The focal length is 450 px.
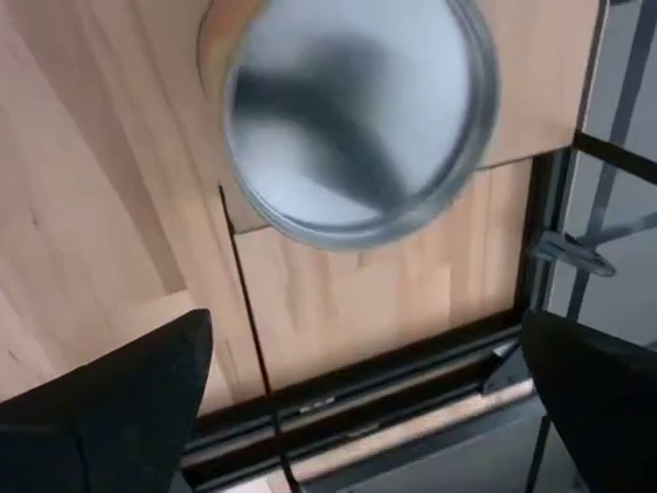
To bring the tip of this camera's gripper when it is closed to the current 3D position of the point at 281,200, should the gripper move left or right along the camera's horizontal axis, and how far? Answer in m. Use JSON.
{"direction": "left", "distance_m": 0.024}

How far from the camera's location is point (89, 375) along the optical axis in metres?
0.070

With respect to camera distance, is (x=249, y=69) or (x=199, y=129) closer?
(x=249, y=69)

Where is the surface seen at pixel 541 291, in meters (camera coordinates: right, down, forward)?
(0.180, 0.038, 0.370)

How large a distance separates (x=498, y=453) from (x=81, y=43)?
56.7 centimetres

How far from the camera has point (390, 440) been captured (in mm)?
426

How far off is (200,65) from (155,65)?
2.5 centimetres

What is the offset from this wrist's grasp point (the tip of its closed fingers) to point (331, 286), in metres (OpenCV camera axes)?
(-0.009, 0.010, 0.211)

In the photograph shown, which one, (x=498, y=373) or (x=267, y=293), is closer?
(x=267, y=293)

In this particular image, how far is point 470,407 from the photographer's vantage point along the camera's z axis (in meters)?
0.445

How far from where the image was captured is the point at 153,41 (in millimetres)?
211

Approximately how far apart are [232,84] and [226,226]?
18.1 centimetres

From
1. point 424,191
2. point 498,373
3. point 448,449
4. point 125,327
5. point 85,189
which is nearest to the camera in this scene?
point 424,191

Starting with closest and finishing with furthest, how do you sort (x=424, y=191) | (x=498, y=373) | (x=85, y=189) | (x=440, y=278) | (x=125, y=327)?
(x=424, y=191), (x=85, y=189), (x=125, y=327), (x=440, y=278), (x=498, y=373)

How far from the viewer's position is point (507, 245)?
1.153 ft

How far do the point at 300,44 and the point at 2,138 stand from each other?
0.186m

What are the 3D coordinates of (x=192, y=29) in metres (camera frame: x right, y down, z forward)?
(-0.066, -0.105, 0.214)

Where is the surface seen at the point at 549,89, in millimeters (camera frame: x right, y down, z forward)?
(121, -86, 239)

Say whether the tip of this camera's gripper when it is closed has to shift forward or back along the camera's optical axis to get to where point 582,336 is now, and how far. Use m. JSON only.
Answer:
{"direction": "back", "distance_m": 0.022}

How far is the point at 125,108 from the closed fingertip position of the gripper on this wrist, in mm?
182

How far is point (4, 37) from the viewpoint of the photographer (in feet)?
0.630

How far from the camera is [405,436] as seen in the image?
43.1 cm

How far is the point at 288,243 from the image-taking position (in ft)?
0.950

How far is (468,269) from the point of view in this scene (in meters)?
0.354

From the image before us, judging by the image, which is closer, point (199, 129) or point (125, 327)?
point (199, 129)

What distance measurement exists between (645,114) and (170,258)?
153.3 centimetres

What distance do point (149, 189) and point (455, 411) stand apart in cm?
35.7
